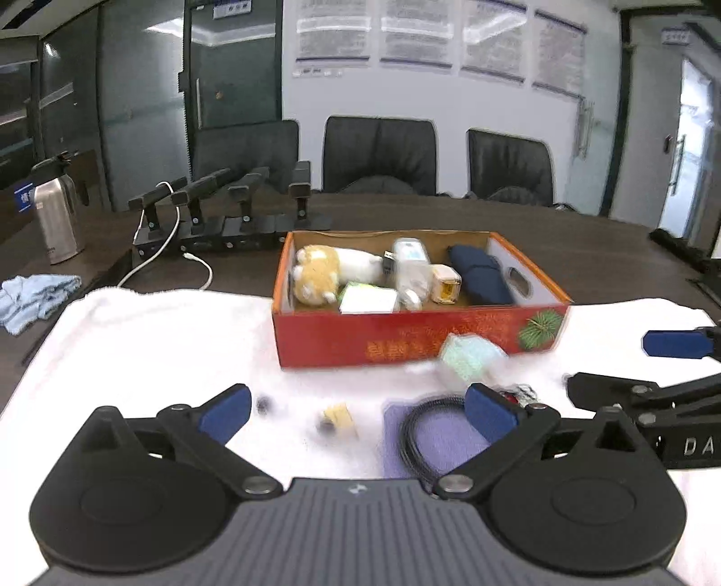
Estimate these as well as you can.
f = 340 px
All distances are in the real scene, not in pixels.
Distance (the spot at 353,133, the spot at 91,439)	1.411 metres
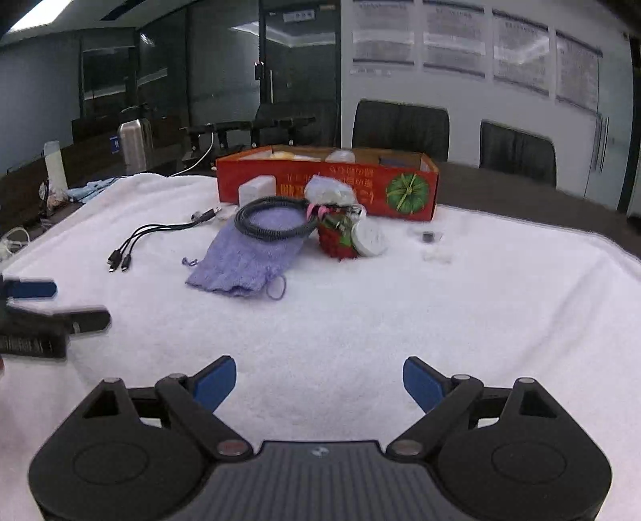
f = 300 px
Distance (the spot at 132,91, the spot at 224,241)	4.641 metres
